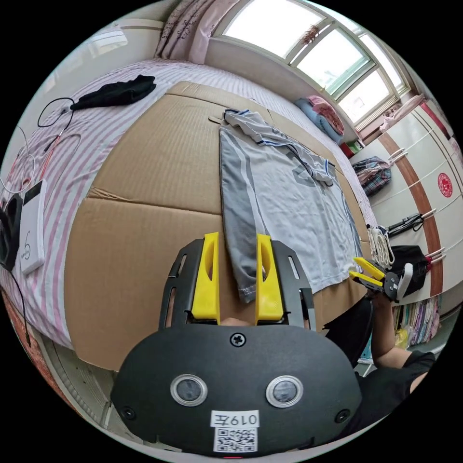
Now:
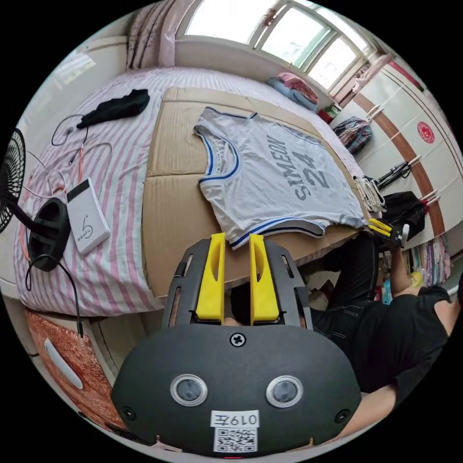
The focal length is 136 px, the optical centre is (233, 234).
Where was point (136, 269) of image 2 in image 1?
[61, 317]
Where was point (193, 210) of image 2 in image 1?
[121, 268]
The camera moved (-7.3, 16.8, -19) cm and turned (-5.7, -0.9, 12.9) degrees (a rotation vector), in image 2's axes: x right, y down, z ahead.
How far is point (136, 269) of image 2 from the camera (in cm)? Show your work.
In image 1: (61, 317)
Lens distortion: too large to triangulate
Depth by eye ≈ 31.7 cm
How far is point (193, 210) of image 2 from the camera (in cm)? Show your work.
In image 1: (121, 268)
Lens distortion: too large to triangulate
Depth by eye ≈ 40.8 cm
